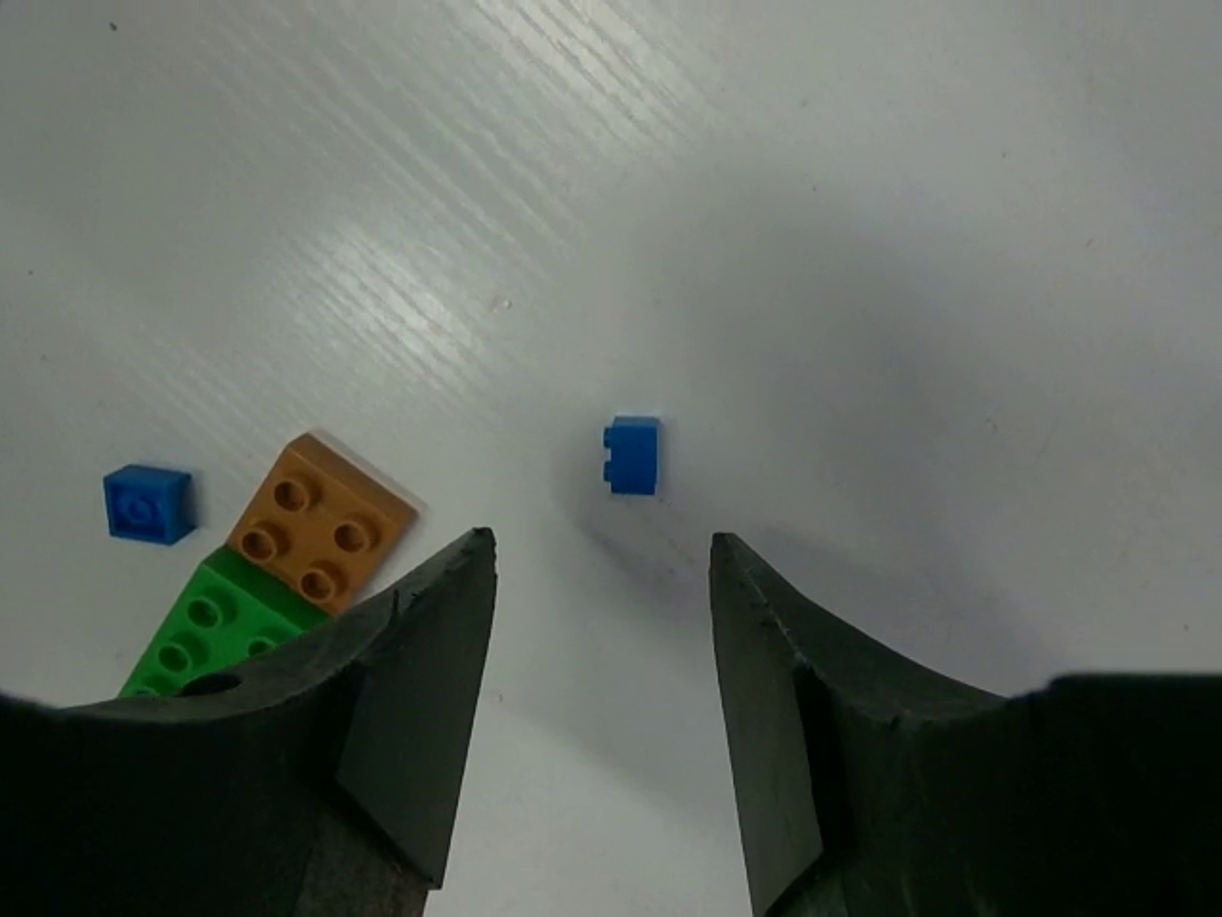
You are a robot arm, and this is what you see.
Prompt: Does the orange brick seen at (319,524) fit in 0.02m of space side to side? (Y/N)
Response: N

Prompt: Grasp planning: width of the tiny blue lego seen at (631,438) in m? A rough figure will do.
Response: 0.01m

Prompt: How far does the tiny blue lego seen at (631,438) lie from the point of view of this shot in m? A rough figure will do.
Response: 0.16m

Prompt: Give me the depth of the small blue plastic brick seen at (146,497). (Unit: m) A rough figure will do.
Response: 0.18m

